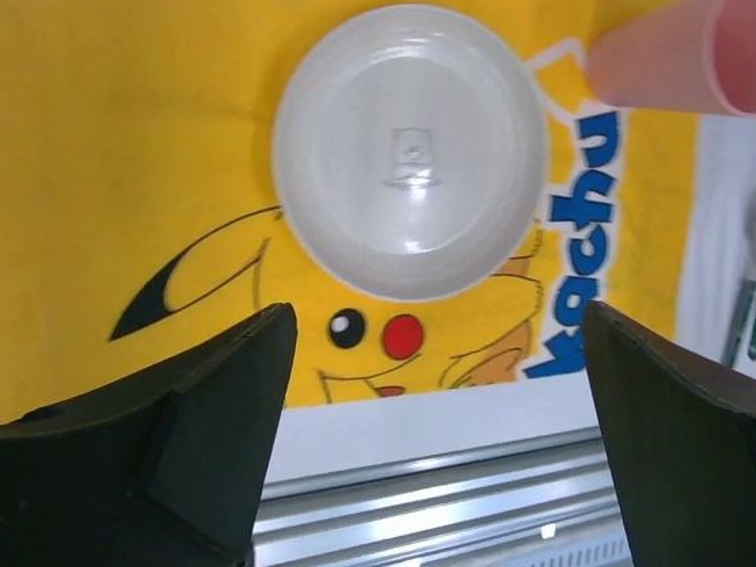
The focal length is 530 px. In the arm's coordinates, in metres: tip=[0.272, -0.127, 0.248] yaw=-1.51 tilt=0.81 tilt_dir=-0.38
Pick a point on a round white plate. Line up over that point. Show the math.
Round white plate: pixel (409, 137)
Going straight down, the gripper lands at: (305, 228)
Error right in the picture ≈ 0.077 m
Error up in the picture ≈ 0.058 m
Picture right, in the arm's axes = (cos(yaw), sin(yaw)) = (cos(-1.51), sin(-1.51)) = (0.061, -0.998)
Picture up, in the arm's axes = (-sin(yaw), cos(yaw)) = (0.998, 0.061)
Move = error right * picture right + error up * picture up = 0.077 * (0.061, -0.998) + 0.058 * (0.998, 0.061) = (0.063, -0.073) m
New position = tip + move = (0.272, -0.127) + (0.063, -0.073) = (0.335, -0.200) m
Length of the move = sqrt(0.063^2 + (-0.073)^2) = 0.096 m
Lined up before the move (within 0.02 m)? 0.096 >= 0.02, so no
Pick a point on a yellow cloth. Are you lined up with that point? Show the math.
Yellow cloth: pixel (149, 35)
Going straight down, the gripper lands at: (305, 228)
Error right in the picture ≈ -0.082 m
Error up in the picture ≈ 0.115 m
Picture right, in the arm's axes = (cos(yaw), sin(yaw)) = (cos(-1.51), sin(-1.51)) = (0.061, -0.998)
Picture up, in the arm's axes = (-sin(yaw), cos(yaw)) = (0.998, 0.061)
Move = error right * picture right + error up * picture up = -0.082 * (0.061, -0.998) + 0.115 * (0.998, 0.061) = (0.110, 0.089) m
New position = tip + move = (0.272, -0.127) + (0.110, 0.089) = (0.382, -0.038) m
Length of the move = sqrt(0.110^2 + 0.089^2) = 0.141 m
Lined up (within 0.02 m)? 0.141 >= 0.02, so no
